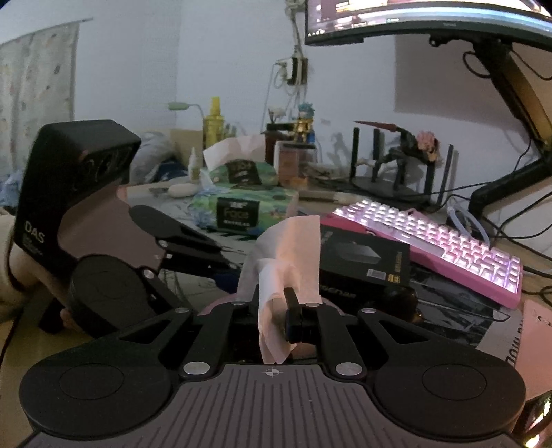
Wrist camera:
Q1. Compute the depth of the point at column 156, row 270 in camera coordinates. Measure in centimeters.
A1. Close to 14 cm.

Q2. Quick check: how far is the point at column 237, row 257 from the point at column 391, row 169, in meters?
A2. Around 0.46 m, point to point.

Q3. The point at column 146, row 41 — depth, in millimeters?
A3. It's about 1510 mm away.

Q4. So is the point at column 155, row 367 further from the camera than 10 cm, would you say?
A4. Nope.

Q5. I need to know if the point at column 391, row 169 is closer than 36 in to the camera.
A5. Yep.

